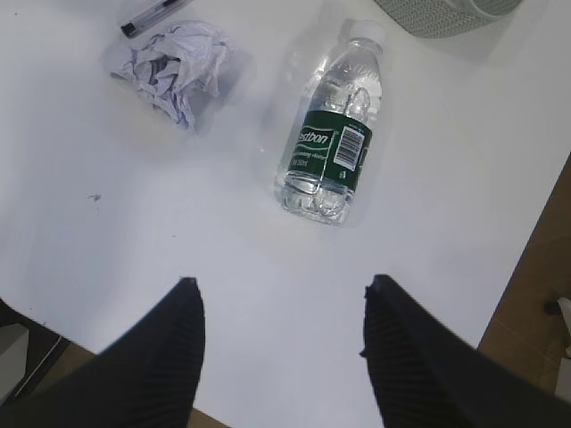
Input: On which side, left or right, of the fingers is the bottle at (319, 180)?
Output: right
Input: Which side of the fingers is the white cap at (369, 30) on, and how far over?
Output: right by 8.1 centimetres
Input: Report the white cap at (369, 30)'s offset above or below the gripper's aim line in the end effector's frame.
Output: up by 4.7 centimetres
Input: How much further along its pointing direction must the tool tip go to reach the level of the bottle at (319, 180)?
Output: 21.8 centimetres
Input: how far do I still have to push forward to be even with the white cap at (369, 30)
Output: 30.3 centimetres
